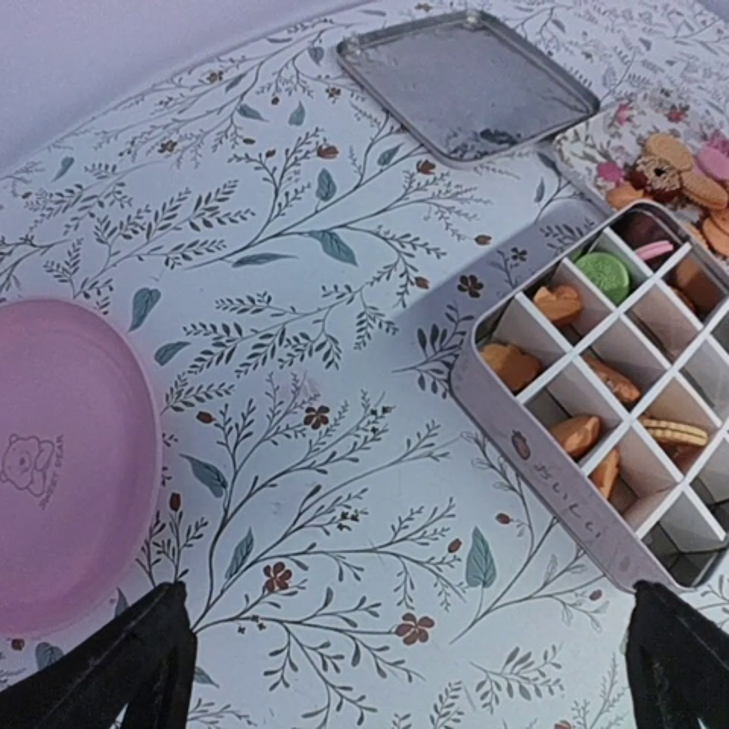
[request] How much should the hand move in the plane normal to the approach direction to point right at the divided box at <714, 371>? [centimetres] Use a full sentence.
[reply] The sideways and vertical offset from the gripper's axis to the divided box at <714, 371> is 18.6 centimetres right and 4.0 centimetres down.
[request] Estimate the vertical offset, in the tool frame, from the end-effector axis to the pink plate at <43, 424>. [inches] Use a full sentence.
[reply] In the gripper frame, the vertical correction needed to align with the pink plate at <43, 424> is 2.3 inches down.
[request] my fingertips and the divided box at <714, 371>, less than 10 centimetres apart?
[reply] no
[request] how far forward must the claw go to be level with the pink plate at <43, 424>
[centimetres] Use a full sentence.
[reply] The axial distance from the jaws to the pink plate at <43, 424> is 14.9 centimetres.
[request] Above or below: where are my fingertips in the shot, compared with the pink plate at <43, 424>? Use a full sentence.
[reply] The fingertips appear below the pink plate at <43, 424> in the shot.
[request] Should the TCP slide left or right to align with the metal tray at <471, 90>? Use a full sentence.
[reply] For alignment with the metal tray at <471, 90>, the direction of travel is right.
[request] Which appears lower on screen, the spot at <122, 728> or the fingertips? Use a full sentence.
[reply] In the image, the spot at <122, 728> appears lower than the fingertips.
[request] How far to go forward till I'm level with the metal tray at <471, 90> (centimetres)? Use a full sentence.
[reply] Moving straight along its axis, the tool tip reaches the level of the metal tray at <471, 90> after 40.6 centimetres.
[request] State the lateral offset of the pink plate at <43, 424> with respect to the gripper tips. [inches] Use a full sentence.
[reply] The horizontal offset in the image from the tool tip to the pink plate at <43, 424> is 8.6 inches left.
